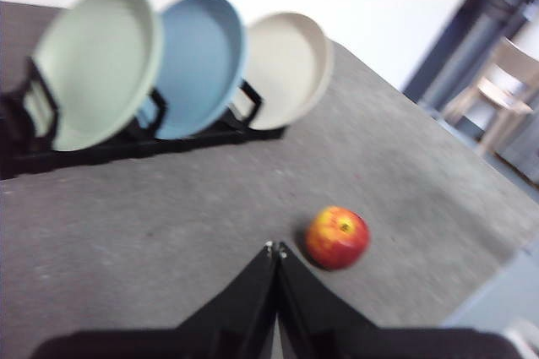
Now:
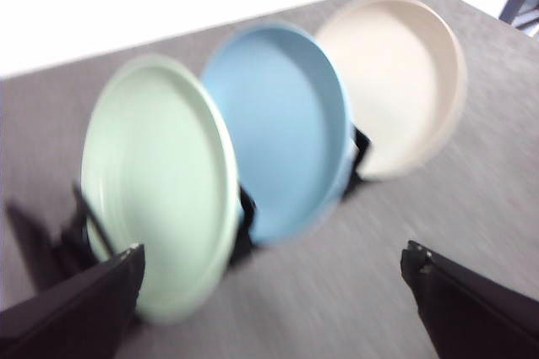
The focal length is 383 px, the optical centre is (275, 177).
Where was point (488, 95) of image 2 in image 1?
[361, 118]
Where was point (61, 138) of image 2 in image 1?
[14, 44]
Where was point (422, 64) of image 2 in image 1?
[308, 59]
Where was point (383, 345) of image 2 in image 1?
[239, 224]
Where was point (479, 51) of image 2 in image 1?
[364, 92]
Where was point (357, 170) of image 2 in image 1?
[250, 121]
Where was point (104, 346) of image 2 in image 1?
on the gripper
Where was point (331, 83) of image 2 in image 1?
[238, 31]
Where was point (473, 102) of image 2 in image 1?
[349, 118]
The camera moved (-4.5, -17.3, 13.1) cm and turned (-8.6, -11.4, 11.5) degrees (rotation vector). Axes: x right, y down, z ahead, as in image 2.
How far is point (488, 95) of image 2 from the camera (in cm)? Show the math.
In image 1: (361, 118)
Lens distortion: small
Without the rotation = (361, 118) rotated by (8.6, 11.4, -11.5) degrees = (429, 25)
Disparity in y = 25 − 95 = -70 px
Pixels from centre = 25 − 177 = -152 px
Depth = (focal length × move down − pixels from centre × move ahead) / disparity = (383 × (-17.3) − (-152) × 13.1) / (-70) = (-6625.9 − (-1991.2)) / (-70) = -4634.7 / (-70) = 66.2 cm
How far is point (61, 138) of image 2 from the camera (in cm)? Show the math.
In image 1: (14, 44)
Lens distortion: small
Without the rotation = (14, 44) rotated by (8.6, 11.4, -11.5) degrees = (79, 41)
Disparity in y = 41 − 138 = -97 px
Pixels from centre = 41 − 177 = -136 px
Depth = (focal length × move down − pixels from centre × move ahead) / disparity = (383 × (-17.3) − (-136) × 13.1) / (-97) = (-6625.9 − (-1781.6)) / (-97) = -4844.3 / (-97) = 49.9 cm
